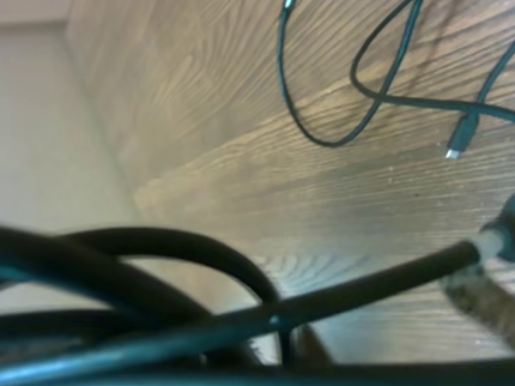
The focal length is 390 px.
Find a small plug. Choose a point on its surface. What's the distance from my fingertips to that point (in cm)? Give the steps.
Where the fingertips would meet: at (277, 343), depth ~ 9.5 cm
Small plug: at (466, 128), depth ~ 26.8 cm
Forward = object depth - fingertip depth = 26.8 - 9.5 = 17.3 cm
Right of the fingertips ~ 13.1 cm
Down from the fingertips ~ -8.5 cm
Total distance = sqrt(forward**2 + right**2 + down**2) = sqrt(17.3**2 + 13.1**2 + (-8.5)**2) = 23.3 cm
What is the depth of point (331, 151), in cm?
37.3
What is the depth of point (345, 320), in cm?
45.3
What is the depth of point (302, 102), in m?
0.38
